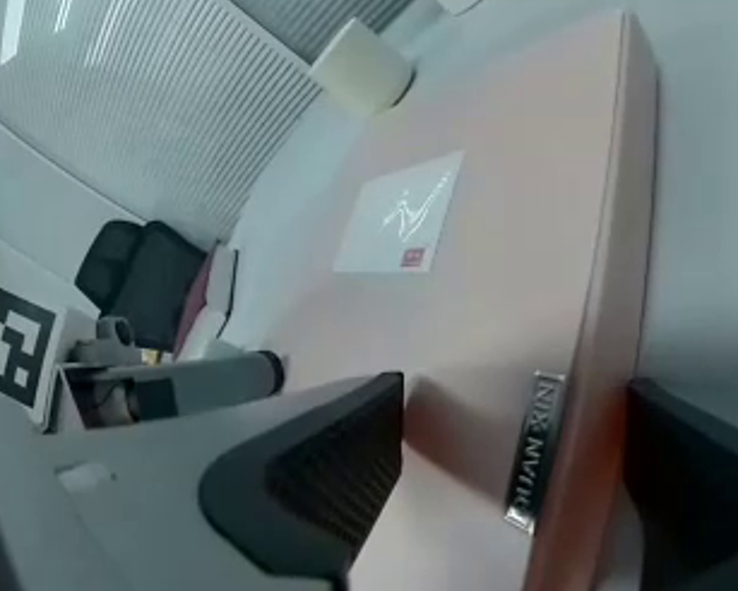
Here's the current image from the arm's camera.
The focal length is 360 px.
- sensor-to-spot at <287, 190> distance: 0.613 m
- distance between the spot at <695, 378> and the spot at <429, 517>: 0.083 m
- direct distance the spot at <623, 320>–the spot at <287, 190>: 0.597 m
